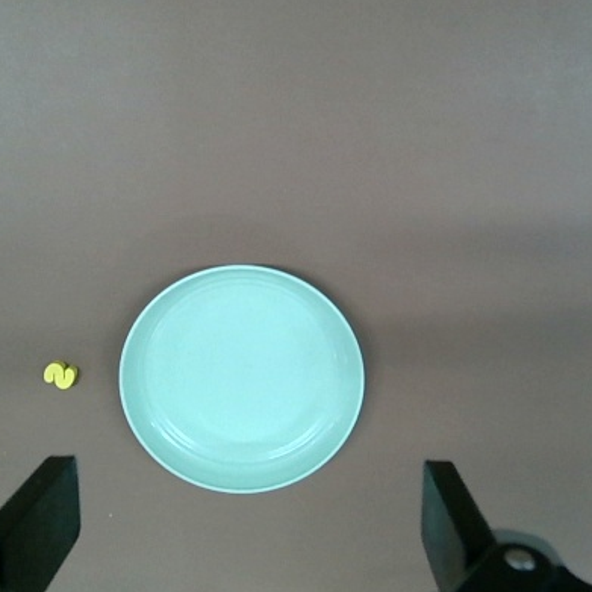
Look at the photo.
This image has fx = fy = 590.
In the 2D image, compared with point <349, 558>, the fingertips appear higher.
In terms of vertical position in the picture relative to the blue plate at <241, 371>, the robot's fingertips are further down.
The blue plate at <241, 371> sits 33.5 cm from the gripper's fingertips.
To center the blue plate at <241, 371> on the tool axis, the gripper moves 3.1 cm left and 7.3 cm down.
